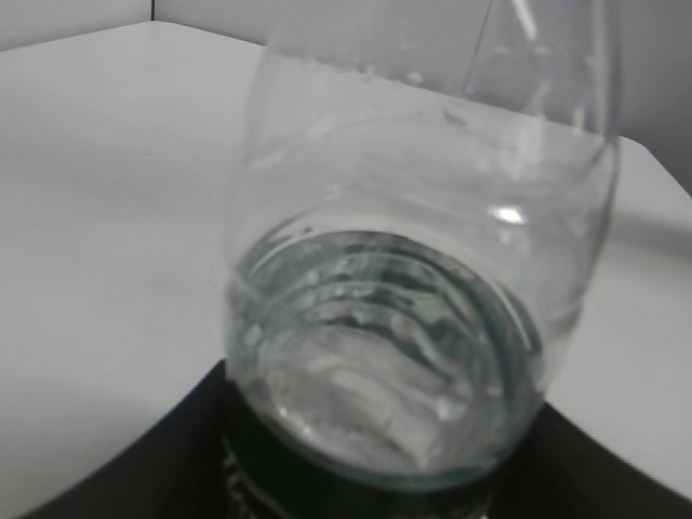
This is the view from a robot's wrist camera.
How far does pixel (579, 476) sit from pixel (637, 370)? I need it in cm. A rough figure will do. A straight line from pixel (637, 370) to pixel (579, 476) would be 19 centimetres long.
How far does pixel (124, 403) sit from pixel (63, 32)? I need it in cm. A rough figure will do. A straight line from pixel (63, 32) to pixel (124, 403) would be 46 centimetres long.
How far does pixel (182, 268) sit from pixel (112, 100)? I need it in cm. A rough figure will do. A straight line from pixel (112, 100) to pixel (182, 268) would be 22 centimetres long.
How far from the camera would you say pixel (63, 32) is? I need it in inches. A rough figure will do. From the viewpoint of this photo, pixel (63, 32) is 20 inches away.
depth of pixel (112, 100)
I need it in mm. In this image, the depth of pixel (112, 100) is roughly 386 millimetres.
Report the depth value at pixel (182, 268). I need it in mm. Looking through the camera, pixel (182, 268) is about 231 millimetres away.
